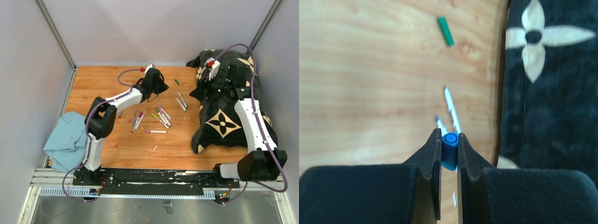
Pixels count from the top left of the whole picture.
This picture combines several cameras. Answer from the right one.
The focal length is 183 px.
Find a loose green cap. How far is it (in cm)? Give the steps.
Location: (445, 30)
Edges: (440, 17), (450, 46)
Apparent size = sqrt((450 - 440)^2 + (46 - 17)^2) = 31 px
Actual size ≈ 4.3 cm
Depth = focal length * actual size / apparent size = 183 * 4.3 / 31 = 25.4 cm
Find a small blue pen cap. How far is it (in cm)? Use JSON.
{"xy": [450, 150], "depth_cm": 12.4}
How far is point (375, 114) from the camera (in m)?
0.217
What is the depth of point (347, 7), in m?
0.191
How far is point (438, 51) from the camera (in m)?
0.270
